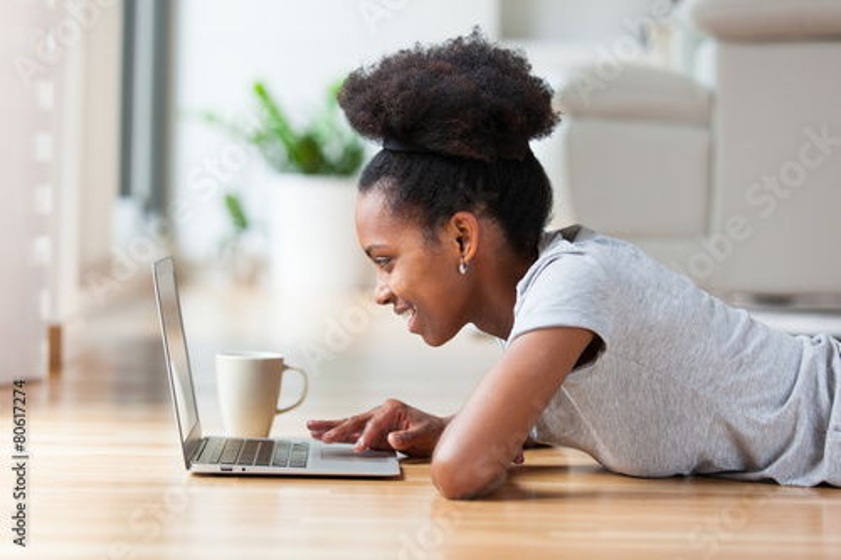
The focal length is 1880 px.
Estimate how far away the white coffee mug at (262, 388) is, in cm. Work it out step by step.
Opposite edges: (216, 391), (308, 391)
True size ≈ 11.4 cm
Size in the image = 308 - 216 = 92 px
Distance = focal length × true size / size in the image = 1880 × 11.4 / 92 = 233.0 cm
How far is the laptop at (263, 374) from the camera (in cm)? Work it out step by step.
Opposite edges: (152, 265), (399, 476)
True size ≈ 38.3 cm
Size in the image = √((399 - 152)² + (476 - 265)²) = 325 px
Distance = focal length × true size / size in the image = 1880 × 38.3 / 325 = 221.6 cm
